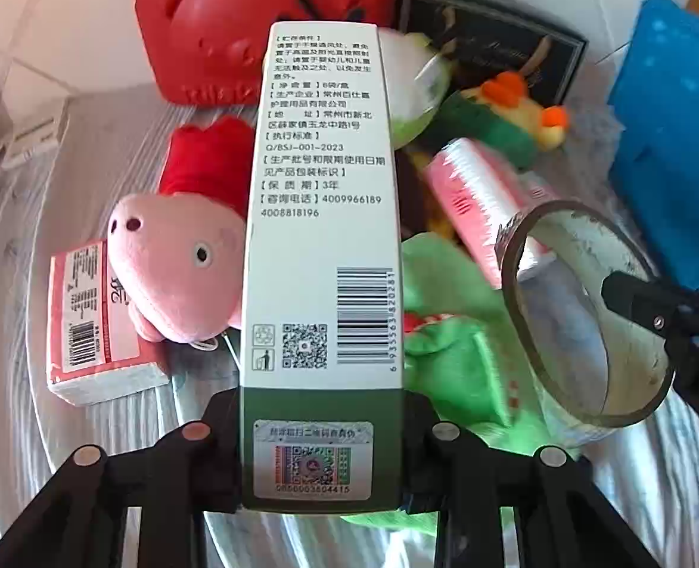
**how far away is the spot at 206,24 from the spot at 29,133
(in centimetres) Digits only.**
35.2

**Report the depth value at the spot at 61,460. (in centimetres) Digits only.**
18.2

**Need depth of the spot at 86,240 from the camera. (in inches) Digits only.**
11.2

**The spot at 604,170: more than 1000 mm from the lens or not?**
no

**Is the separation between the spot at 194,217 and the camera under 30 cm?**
yes

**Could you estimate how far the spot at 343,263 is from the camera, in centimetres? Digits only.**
8.5

